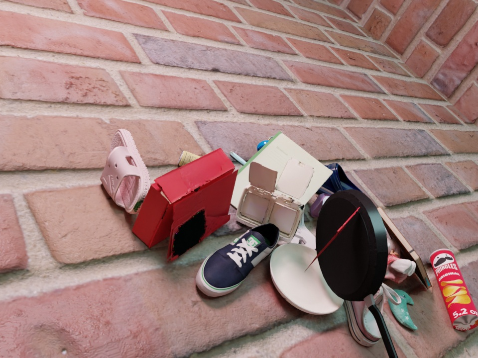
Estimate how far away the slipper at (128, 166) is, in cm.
92.1
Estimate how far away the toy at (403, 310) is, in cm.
108.4
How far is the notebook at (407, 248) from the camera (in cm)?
115.3
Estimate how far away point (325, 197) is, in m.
1.171
